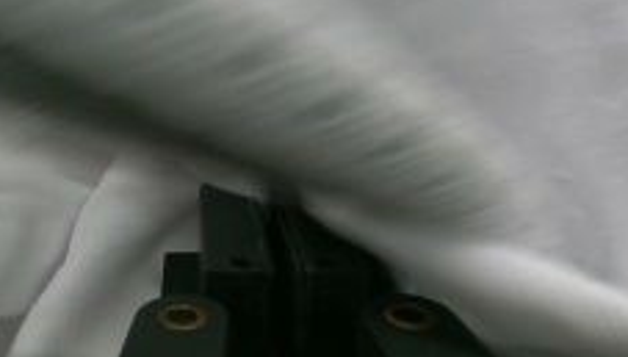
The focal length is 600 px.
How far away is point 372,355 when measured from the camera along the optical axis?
6.6cm

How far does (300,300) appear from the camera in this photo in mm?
76

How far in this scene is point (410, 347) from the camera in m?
0.065

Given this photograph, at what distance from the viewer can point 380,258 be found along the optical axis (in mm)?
84

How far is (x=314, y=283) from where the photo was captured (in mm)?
74

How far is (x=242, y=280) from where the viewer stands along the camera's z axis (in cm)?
7.5

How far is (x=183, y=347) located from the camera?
6.2 cm

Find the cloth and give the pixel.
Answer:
[37,253]
